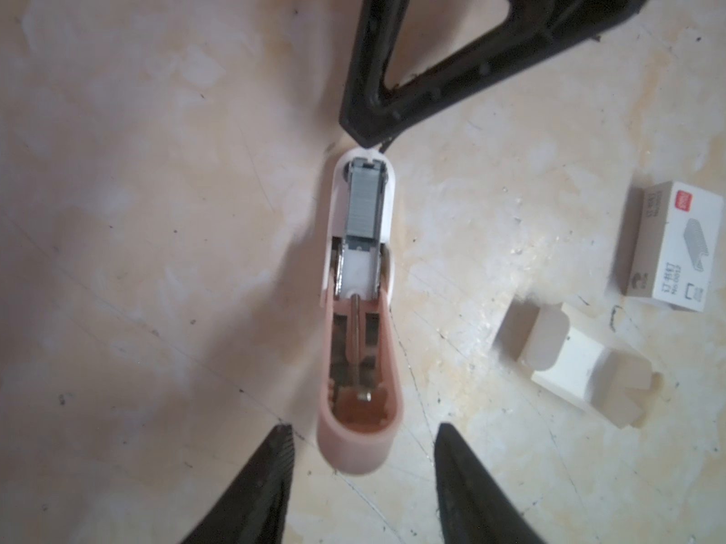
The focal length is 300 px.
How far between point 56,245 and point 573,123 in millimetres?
242

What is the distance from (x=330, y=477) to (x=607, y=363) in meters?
0.147

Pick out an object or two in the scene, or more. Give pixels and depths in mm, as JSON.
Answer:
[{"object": "stapler", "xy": [359, 278], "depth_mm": 127}, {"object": "staples", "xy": [364, 205], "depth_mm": 130}]

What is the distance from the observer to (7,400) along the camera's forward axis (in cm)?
12.4

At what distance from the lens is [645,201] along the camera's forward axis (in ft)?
0.521

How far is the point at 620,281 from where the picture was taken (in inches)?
6.27

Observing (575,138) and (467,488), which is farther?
(575,138)

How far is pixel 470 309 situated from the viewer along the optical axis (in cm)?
14.9

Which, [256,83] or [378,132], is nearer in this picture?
[378,132]

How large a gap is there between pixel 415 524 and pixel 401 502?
13mm

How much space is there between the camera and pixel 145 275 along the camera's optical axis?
130 mm

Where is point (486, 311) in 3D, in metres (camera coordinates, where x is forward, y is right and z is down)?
(0.150, 0.060, 0.018)

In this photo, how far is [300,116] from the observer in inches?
5.41

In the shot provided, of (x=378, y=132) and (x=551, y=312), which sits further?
(x=551, y=312)

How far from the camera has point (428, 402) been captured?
147 millimetres

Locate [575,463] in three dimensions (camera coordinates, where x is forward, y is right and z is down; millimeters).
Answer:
(157, 108, 92)

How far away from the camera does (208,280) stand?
0.133m

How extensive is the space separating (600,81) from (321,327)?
18.2 cm
